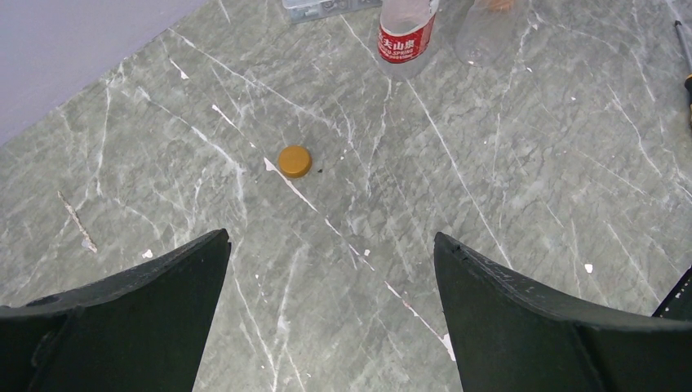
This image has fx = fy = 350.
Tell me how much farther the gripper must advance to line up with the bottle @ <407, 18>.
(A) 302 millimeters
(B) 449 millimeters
A
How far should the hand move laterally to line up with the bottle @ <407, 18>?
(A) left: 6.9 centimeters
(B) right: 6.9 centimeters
B
